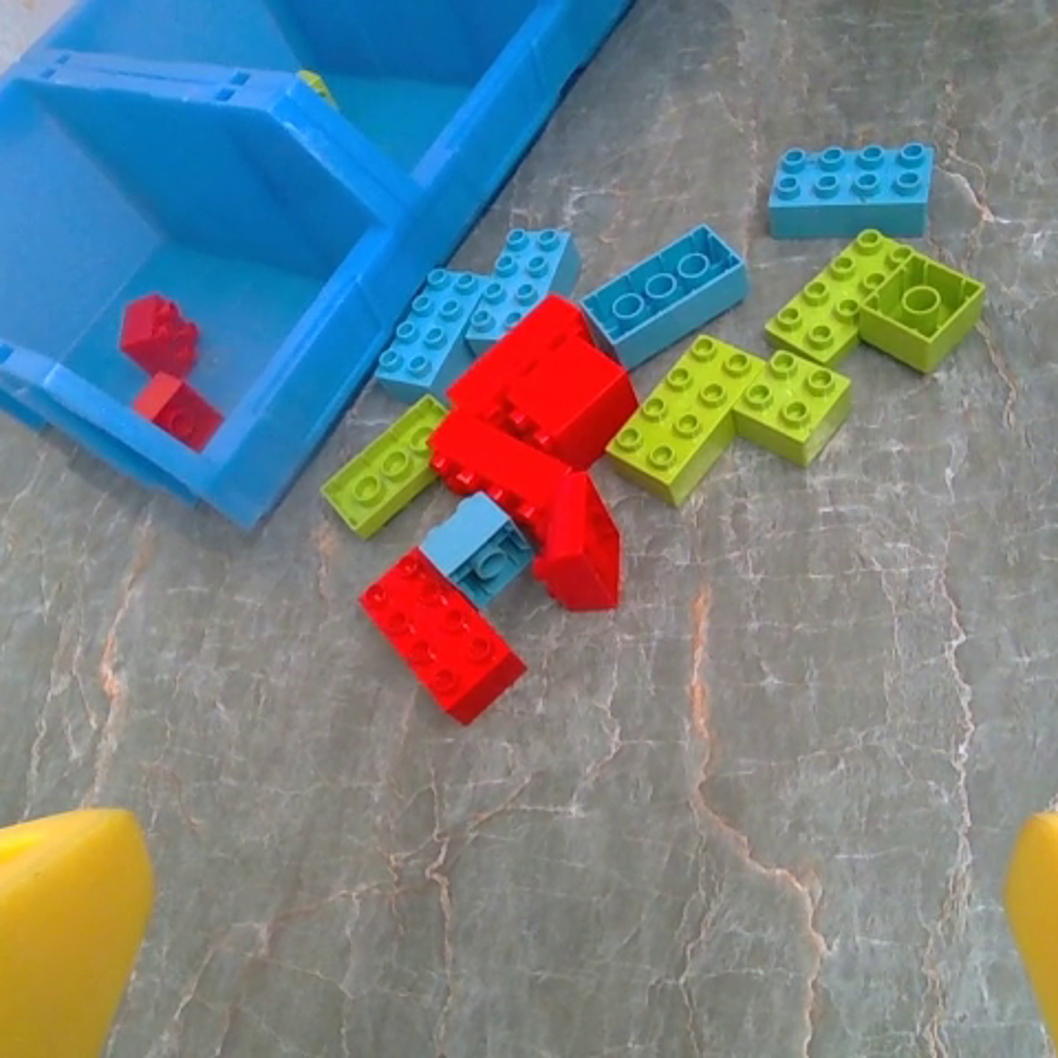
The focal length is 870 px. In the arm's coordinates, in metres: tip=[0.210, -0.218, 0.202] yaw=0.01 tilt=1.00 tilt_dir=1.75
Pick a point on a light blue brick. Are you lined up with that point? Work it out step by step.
Light blue brick: pixel (836, 192)
Going straight down, the gripper lands at: (755, 965)
Gap right in the image ≈ 0.068 m
Gap up in the image ≈ 0.286 m
Image right, in the arm's axes = (cos(yaw), sin(yaw)) = (cos(0.01), sin(0.01)) = (1.000, 0.010)
Image up, in the arm's axes = (-sin(yaw), cos(yaw)) = (-0.010, 1.000)
Move = gap right · image right + gap up · image up = 0.068 · (1.000, 0.010) + 0.286 · (-0.010, 1.000) = (0.065, 0.287) m
New position = tip + move = (0.210, -0.218) + (0.065, 0.287) = (0.275, 0.069) m
Distance to move = √(0.065² + 0.287²) = 0.294 m
Lined up (within 0.02 m)? 0.294 ≥ 0.02, so no
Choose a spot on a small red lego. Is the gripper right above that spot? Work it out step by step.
Small red lego: pixel (446, 640)
Going straight down, the gripper lands at: (755, 965)
Gap right in the image ≈ -0.097 m
Gap up in the image ≈ 0.107 m
Image right, in the arm's axes = (cos(yaw), sin(yaw)) = (cos(0.01), sin(0.01)) = (1.000, 0.010)
Image up, in the arm's axes = (-sin(yaw), cos(yaw)) = (-0.010, 1.000)
Move = gap right · image right + gap up · image up = -0.097 · (1.000, 0.010) + 0.107 · (-0.010, 1.000) = (-0.098, 0.106) m
New position = tip + move = (0.210, -0.218) + (-0.098, 0.106) = (0.112, -0.112) m
Distance to move = √((-0.098)² + 0.106²) = 0.144 m
Lined up (within 0.02 m)? 0.144 ≥ 0.02, so no
